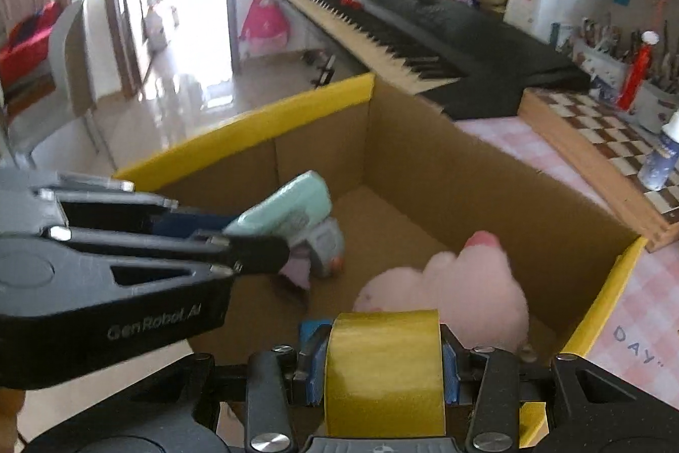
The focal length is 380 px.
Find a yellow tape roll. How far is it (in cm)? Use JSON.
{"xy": [384, 389], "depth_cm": 10.6}
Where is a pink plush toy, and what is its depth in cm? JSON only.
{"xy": [474, 291], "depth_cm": 20.8}
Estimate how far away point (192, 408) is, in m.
0.062
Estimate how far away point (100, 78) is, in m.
1.893
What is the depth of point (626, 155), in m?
0.398
